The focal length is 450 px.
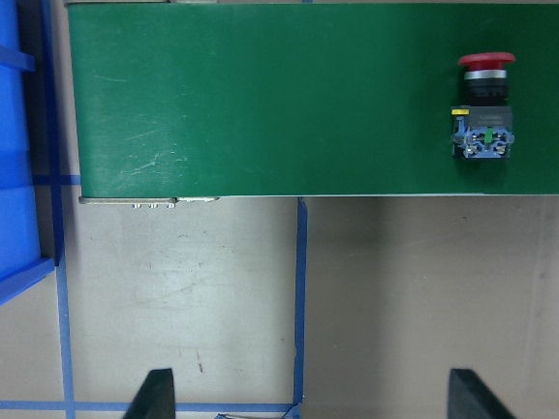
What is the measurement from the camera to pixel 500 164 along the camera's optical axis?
36.8 centimetres

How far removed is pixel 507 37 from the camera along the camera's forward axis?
1.171 feet

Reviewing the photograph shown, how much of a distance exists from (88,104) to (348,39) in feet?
0.69

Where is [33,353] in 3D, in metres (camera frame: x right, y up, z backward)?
(-0.253, -0.149, -0.460)

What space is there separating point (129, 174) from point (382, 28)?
0.23 m

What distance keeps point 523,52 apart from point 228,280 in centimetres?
32.8

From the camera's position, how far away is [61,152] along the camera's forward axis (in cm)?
43.1

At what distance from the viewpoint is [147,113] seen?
361 mm

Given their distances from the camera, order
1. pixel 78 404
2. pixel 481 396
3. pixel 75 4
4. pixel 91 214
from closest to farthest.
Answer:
pixel 481 396 < pixel 75 4 < pixel 91 214 < pixel 78 404

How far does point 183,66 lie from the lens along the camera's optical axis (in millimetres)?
356

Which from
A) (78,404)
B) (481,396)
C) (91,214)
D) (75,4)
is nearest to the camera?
(481,396)

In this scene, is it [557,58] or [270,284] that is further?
[270,284]

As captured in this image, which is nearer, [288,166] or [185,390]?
[288,166]

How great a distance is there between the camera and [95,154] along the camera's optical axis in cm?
36.4

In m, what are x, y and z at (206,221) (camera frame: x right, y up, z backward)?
(-0.071, -0.011, -0.442)

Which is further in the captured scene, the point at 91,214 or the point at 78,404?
the point at 78,404

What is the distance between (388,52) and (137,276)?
0.31m

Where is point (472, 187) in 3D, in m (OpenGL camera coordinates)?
(0.159, 0.018, -0.370)

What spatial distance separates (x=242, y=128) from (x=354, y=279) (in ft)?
0.63

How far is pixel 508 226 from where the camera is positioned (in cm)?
44.5

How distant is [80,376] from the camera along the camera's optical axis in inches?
18.26

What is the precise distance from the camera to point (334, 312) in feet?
1.50

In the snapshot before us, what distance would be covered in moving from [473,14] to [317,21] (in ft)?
0.40
